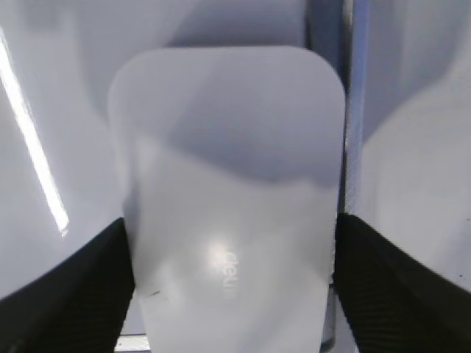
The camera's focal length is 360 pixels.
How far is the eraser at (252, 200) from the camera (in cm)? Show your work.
Actual size ≈ 6.1 cm
Edge pixels: (126, 200), (337, 200)
Apparent size = 337 − 126 = 211 px
Depth = focal length × actual size ÷ apparent size = 360 × 6.1 ÷ 211 = 10.4 cm
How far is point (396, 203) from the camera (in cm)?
15.4
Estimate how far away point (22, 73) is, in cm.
12.9
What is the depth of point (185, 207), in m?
0.10
